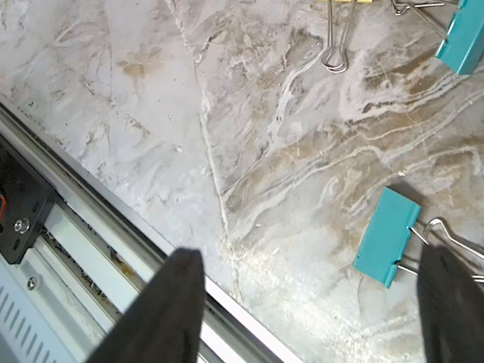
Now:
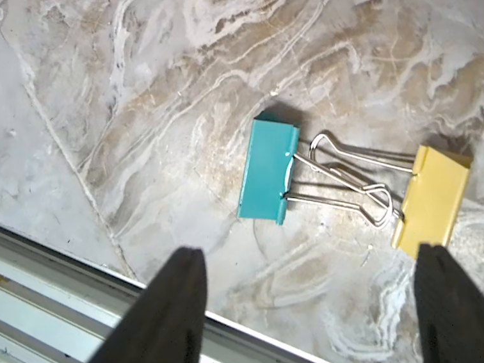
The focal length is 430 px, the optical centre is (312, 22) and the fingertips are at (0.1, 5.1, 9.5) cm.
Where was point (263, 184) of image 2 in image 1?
[378, 248]
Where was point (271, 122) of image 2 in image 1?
[398, 195]
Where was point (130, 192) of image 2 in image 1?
[259, 224]
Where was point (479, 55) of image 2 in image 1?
out of view
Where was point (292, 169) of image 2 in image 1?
[407, 243]
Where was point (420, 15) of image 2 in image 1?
out of view
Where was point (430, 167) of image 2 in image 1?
out of view
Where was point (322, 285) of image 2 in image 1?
out of view
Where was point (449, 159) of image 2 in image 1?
out of view
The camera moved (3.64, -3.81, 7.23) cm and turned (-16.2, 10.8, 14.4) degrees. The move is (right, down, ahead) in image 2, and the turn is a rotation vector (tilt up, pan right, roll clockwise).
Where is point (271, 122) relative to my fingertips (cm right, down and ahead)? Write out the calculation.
Same point in image 1: (398, 195)
Lens distortion: small, but non-square pixels can throw off triangulation
Estimated depth ≈ 22.8 cm
Right of the camera ≈ -2.2 cm
Down from the camera ≈ 4.9 cm
Offset = (right, down, depth) − fingertips = (-2.2, 4.9, 22.8) − (0.1, 5.1, 9.5) = (-2.3, -0.2, 13.3) cm
Is that point where the fingertips would close? no
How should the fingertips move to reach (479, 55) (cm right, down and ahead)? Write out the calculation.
Same point in image 1: out of view, so can't triangulate
Estimated depth ≈ 21.2 cm
Right of the camera = (x − centre x) × depth ÷ focal length = (479 − 312) × 21.2 ÷ 430 = 8.2 cm
Down from the camera = (y − centre y) × depth ÷ focal length = (55 − 22) × 21.2 ÷ 430 = 1.6 cm
Offset = (right, down, depth) − fingertips = (8.2, 1.6, 21.2) − (0.1, 5.1, 9.5) = (8.1, -3.5, 11.7) cm
Is that point where the fingertips would close? no
